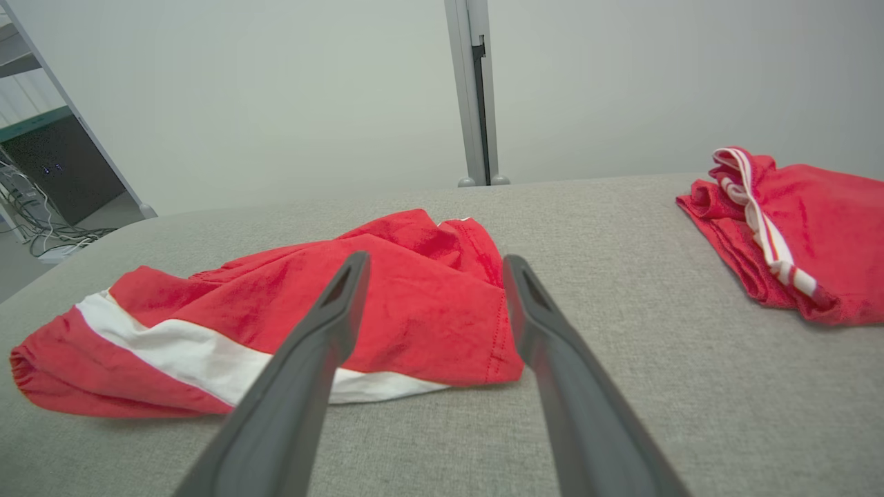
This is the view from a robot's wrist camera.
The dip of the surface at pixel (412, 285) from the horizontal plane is 19°.
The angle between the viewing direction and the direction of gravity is 54°.
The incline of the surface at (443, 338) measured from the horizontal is 48°.
